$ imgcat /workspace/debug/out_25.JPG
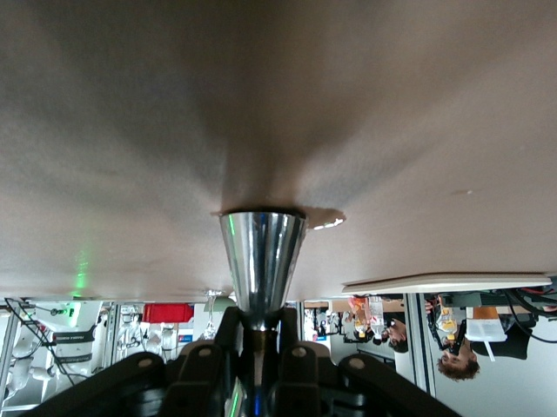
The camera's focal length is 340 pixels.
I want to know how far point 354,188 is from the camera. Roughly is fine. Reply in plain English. It's roughly 12 cm from the lens.
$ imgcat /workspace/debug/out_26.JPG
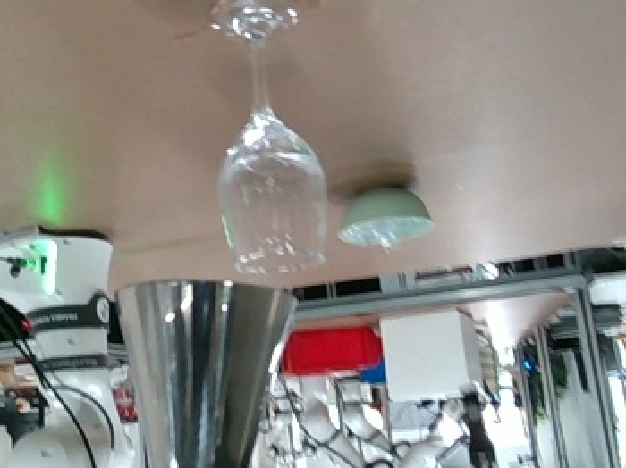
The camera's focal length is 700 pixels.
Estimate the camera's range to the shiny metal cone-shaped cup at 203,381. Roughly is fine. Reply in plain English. That's 13 cm.
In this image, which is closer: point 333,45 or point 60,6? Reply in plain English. Point 60,6.
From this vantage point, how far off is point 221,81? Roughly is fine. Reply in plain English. It's 63 cm away.
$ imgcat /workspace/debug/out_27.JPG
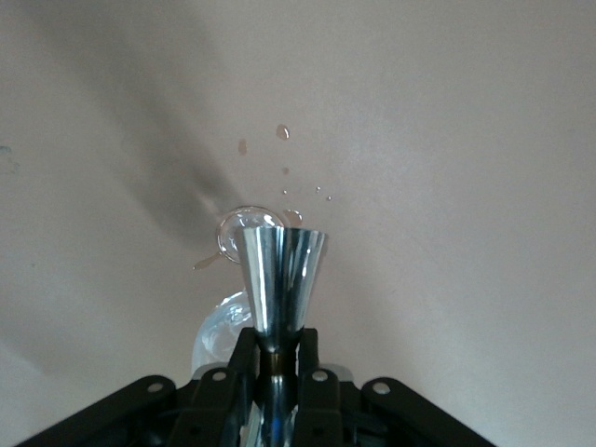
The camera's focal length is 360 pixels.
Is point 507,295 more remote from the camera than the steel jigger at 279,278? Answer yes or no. Yes.
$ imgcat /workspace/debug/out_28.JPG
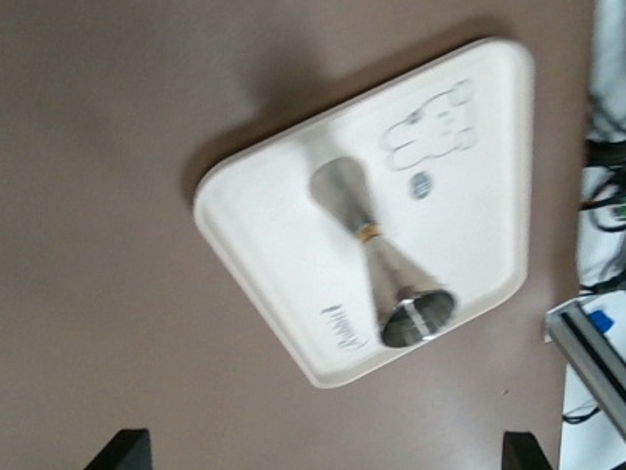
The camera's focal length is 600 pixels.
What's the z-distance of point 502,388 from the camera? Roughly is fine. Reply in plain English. Approximately 77 cm.
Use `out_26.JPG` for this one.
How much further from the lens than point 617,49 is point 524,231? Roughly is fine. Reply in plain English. Approximately 70 cm.
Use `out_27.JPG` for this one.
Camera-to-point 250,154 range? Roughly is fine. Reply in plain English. Maybe 32 cm.
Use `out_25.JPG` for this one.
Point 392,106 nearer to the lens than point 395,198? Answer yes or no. Yes.
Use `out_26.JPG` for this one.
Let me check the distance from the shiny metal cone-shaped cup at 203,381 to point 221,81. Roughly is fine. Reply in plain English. 53 cm or so.
